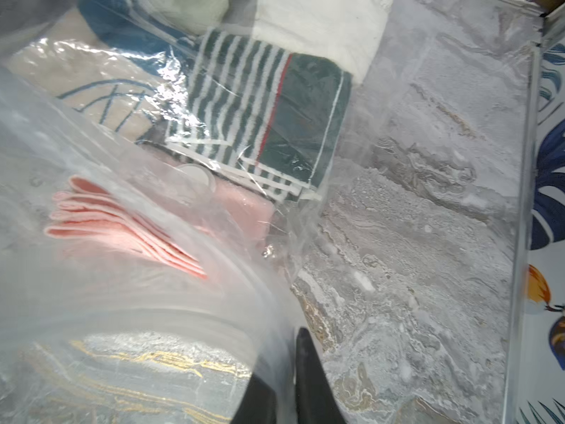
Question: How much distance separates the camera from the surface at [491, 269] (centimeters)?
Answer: 33.4 centimeters

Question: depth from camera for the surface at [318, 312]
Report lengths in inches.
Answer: 12.0 inches

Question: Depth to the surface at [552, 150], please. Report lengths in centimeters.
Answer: 34.5 centimeters

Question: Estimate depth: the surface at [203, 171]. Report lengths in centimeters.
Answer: 31.2 centimeters

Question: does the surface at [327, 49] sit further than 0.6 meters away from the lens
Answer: No

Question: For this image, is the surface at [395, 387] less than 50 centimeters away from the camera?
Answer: Yes

